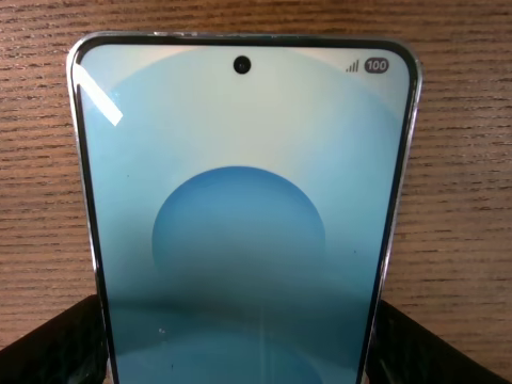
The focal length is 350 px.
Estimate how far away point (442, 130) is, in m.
0.08
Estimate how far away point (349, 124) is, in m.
0.07
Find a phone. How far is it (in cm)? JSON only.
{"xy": [245, 128], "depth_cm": 7.3}
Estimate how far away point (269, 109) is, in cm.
7.2
